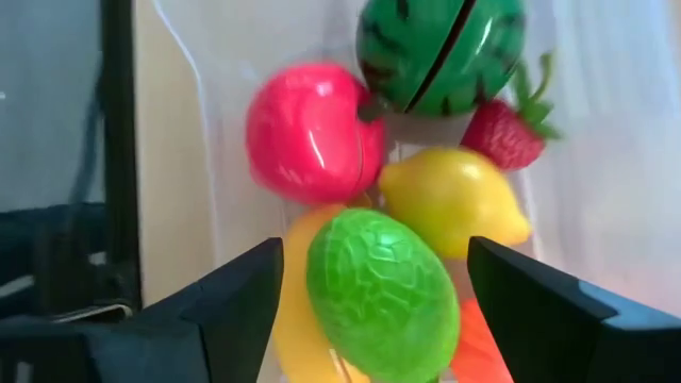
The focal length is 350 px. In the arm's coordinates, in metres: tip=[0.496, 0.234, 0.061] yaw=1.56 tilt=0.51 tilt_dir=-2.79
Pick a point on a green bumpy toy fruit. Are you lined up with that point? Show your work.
Green bumpy toy fruit: at (381, 293)
Spot straight below the gripper: (377, 251)
Offset right in the image ≈ 0.001 m
Offset up in the image ≈ -0.013 m
Image right, in the arm's axes = (cos(yaw), sin(yaw)) = (cos(1.56), sin(1.56)) = (0.011, 1.000)
Image up, in the arm's axes = (-sin(yaw), cos(yaw)) = (-1.000, 0.011)
Move = offset right × image right + offset up × image up = 0.001 × (0.011, 1.000) + (-0.013) × (-1.000, 0.011) = (0.013, 0.001) m
Target = tip + move = (0.496, 0.234) + (0.013, 0.001) = (0.509, 0.235) m
Length of the move = √(0.013² + 0.001²) = 0.013 m
Lined up (within 0.02 m)? 0.013 < 0.02, so yes
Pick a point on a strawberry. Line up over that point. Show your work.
Strawberry: at (509, 132)
Spot straight below the gripper: (377, 251)
Offset right in the image ≈ 0.049 m
Offset up in the image ≈ 0.045 m
Image right, in the arm's axes = (cos(yaw), sin(yaw)) = (cos(1.56), sin(1.56)) = (0.011, 1.000)
Image up, in the arm's axes = (-sin(yaw), cos(yaw)) = (-1.000, 0.011)
Move = offset right × image right + offset up × image up = 0.049 × (0.011, 1.000) + 0.045 × (-1.000, 0.011) = (-0.044, 0.049) m
Target = tip + move = (0.496, 0.234) + (-0.044, 0.049) = (0.452, 0.283) m
Length of the move = √((-0.044)² + 0.049²) = 0.066 m
Lined up before the move (within 0.02 m)? 0.066 ≥ 0.02, so no
